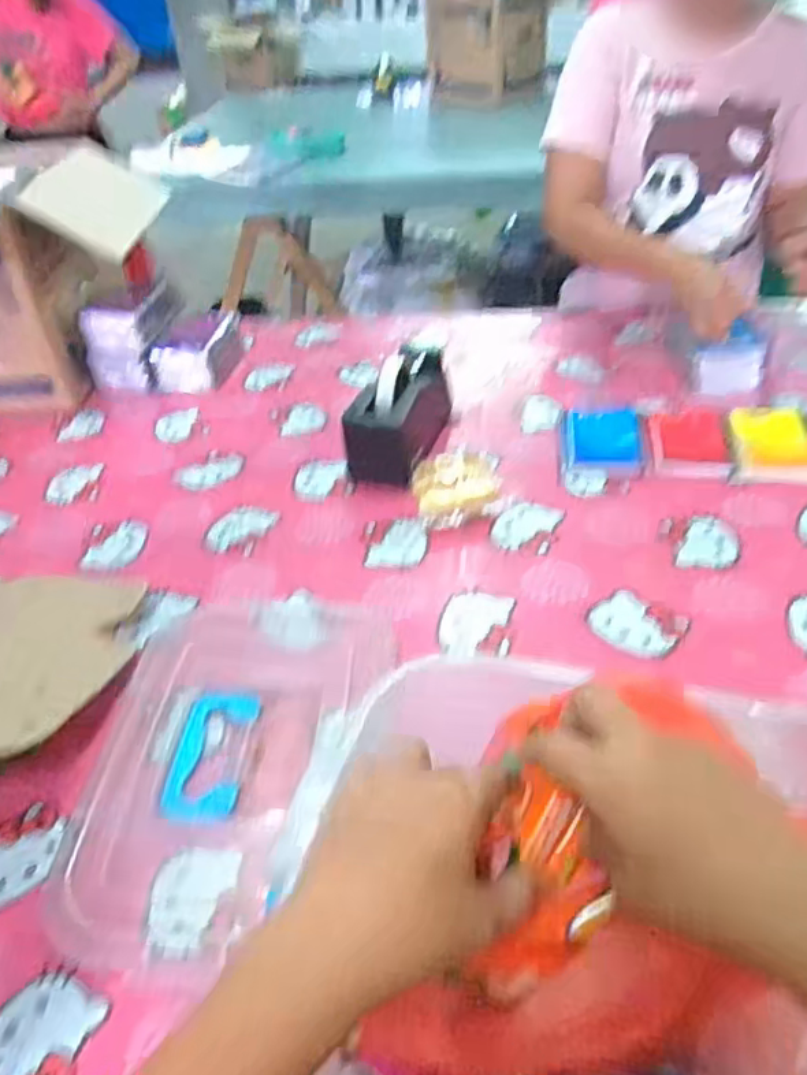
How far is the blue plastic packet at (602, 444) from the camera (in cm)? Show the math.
Opposite edges: (560, 438), (644, 438)
True size ≈ 10.3 cm
Apparent size = 644 − 560 = 84 px
Focal length ≈ 780 px
Depth = focal length × true size / apparent size = 780 × 10.3 / 84 = 95.6 cm
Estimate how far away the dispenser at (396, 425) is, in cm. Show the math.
Opposite edges: (440, 350), (353, 481)
True size ≈ 19.4 cm
Apparent size = √((440 − 353)² + (481 − 350)²) = 157 px
Depth = focal length × true size / apparent size = 780 × 19.4 / 157 = 96.4 cm
